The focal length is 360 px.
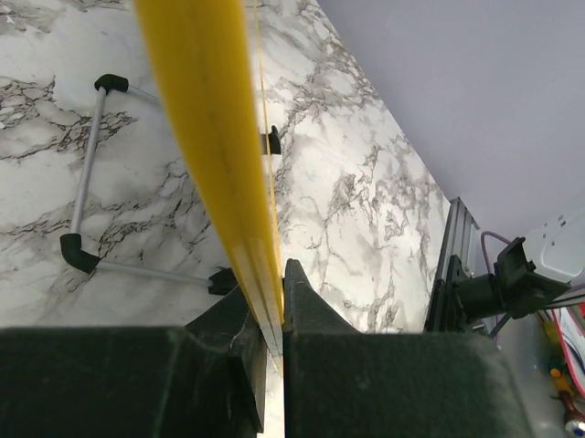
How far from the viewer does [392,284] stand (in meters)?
0.45

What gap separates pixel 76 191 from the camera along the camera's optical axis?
0.735 feet

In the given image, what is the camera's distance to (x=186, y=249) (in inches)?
10.40

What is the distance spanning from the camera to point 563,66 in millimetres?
600

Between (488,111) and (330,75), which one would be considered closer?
(330,75)

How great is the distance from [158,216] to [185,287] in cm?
5.5

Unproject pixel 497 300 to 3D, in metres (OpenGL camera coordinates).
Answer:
(0.292, -0.112, -0.512)

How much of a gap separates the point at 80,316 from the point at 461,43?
0.72 m

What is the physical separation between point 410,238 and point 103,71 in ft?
1.48

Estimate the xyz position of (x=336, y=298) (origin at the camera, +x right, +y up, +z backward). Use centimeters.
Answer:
(4.3, -7.7, -36.4)

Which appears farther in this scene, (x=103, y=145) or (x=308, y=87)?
(x=308, y=87)

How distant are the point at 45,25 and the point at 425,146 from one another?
68.5 centimetres

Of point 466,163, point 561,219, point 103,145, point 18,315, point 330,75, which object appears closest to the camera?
point 18,315

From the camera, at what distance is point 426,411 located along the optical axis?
3.2cm

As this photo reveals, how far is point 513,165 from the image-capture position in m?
0.71

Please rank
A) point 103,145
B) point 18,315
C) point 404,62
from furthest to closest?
1. point 404,62
2. point 103,145
3. point 18,315

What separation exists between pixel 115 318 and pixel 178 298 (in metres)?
0.04

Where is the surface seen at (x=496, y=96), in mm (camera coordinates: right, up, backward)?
(378, 239, -663)

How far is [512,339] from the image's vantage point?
2.216 ft

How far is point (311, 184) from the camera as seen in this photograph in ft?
1.36

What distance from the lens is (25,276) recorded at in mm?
188

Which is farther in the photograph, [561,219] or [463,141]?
[463,141]

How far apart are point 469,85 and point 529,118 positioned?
0.412 feet
